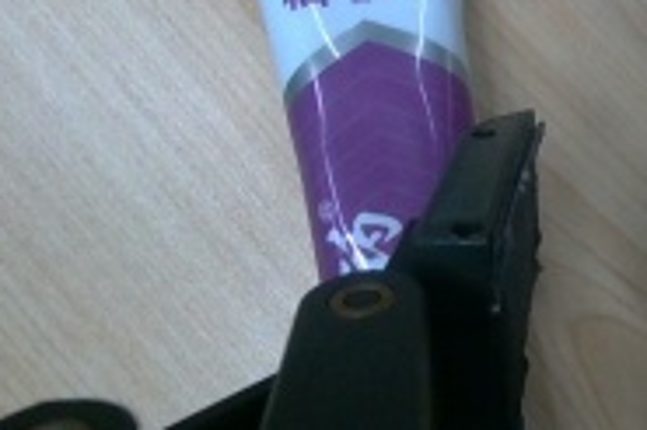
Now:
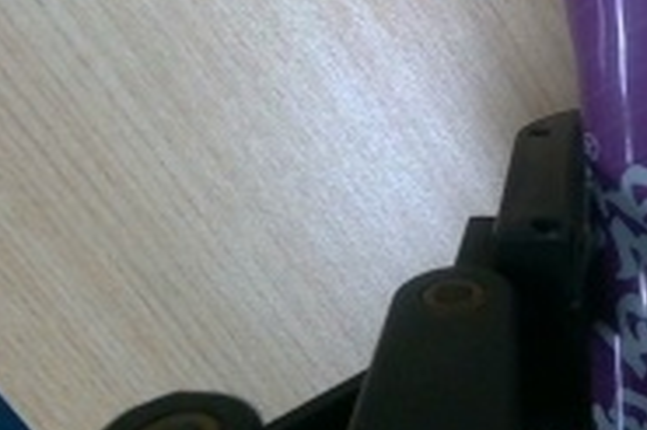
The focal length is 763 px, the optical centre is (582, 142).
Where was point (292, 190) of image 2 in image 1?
[132, 317]
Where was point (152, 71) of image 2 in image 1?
[16, 239]
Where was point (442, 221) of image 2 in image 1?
[260, 327]
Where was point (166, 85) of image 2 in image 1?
[28, 248]
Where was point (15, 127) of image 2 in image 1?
out of view
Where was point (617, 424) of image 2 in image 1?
out of view
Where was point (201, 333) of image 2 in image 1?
out of view
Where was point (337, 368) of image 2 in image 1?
out of view
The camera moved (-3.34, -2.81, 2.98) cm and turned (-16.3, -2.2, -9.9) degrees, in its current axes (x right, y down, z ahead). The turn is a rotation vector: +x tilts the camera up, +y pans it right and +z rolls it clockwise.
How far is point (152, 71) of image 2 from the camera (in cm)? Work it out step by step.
Match in image 1: (16, 239)
Lens distortion: too large to triangulate
Depth ~ 11.3 cm
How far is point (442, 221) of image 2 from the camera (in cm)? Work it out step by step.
Match in image 1: (260, 327)
Lens distortion: small
Without the rotation = (260, 327) rotated by (16.3, 2.2, 9.9) degrees = (292, 53)
Parallax in y = 53 - 221 = -168 px
Pixels from centre = 53 - 142 = -89 px
Depth = (focal length * move down - pixels from centre * move ahead) / parallax = (763 * (-2.81) - (-89) * 2.98) / (-168) = (-2144.03 - (-265.22)) / (-168) = -1878.81 / (-168) = 11.2 cm
